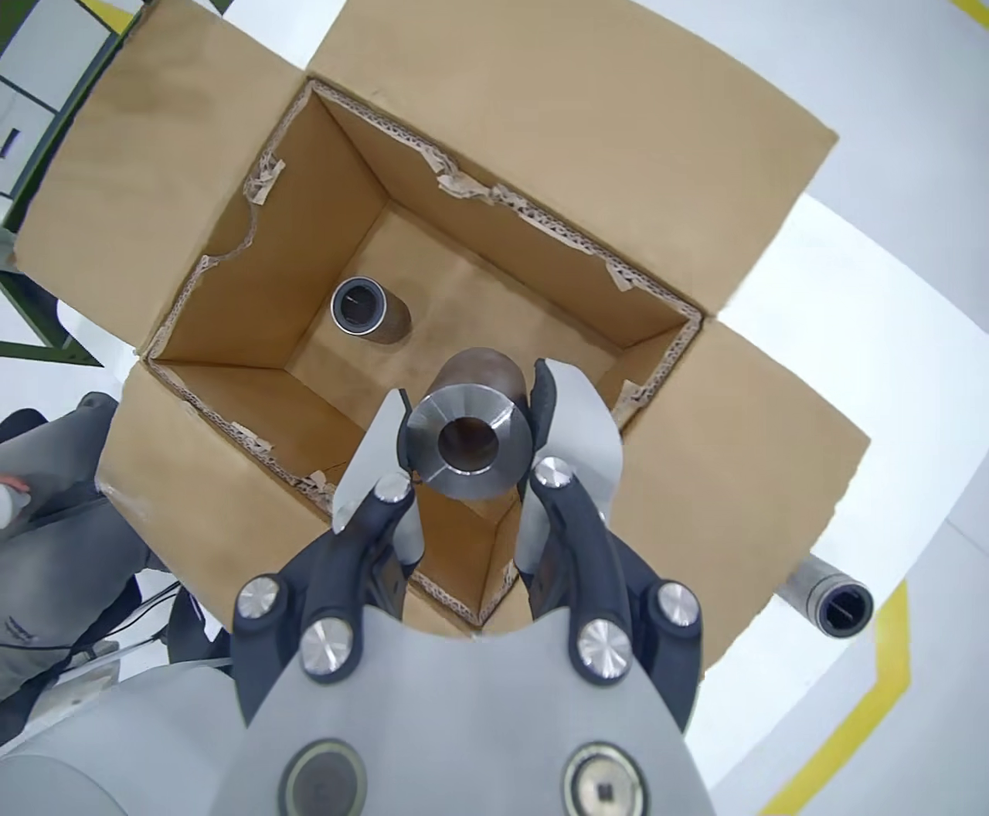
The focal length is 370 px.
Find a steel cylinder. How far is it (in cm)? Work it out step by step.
Position in the image: (471, 443)
Endpoints: (407, 433), (527, 417)
Size in the image = √((527 − 407)² + (433 − 417)²) = 121 px
Physical size ≈ 3.5 cm
Distance from the camera = focal length × physical size ÷ size in the image = 370 × 3.5 ÷ 121 = 10.7 cm
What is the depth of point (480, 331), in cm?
37.0
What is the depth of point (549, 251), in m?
0.24
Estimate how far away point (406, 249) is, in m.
0.38
